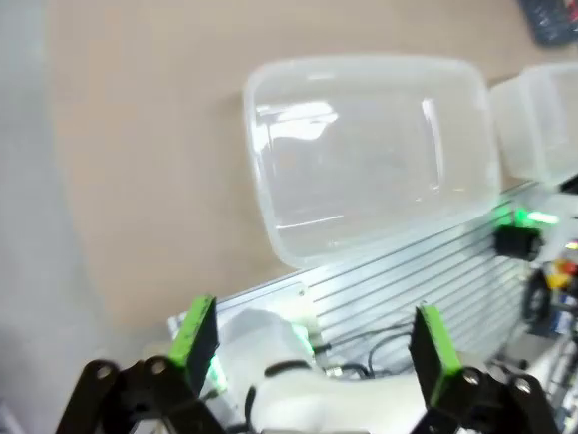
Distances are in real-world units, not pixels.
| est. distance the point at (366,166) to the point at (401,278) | 301 mm |
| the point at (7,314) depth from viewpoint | 830 mm |
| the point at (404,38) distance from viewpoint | 499 mm |
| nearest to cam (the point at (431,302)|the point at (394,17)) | The point at (394,17) |
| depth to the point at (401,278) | 690 mm |
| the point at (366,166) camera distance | 491 mm |
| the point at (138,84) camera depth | 387 mm |
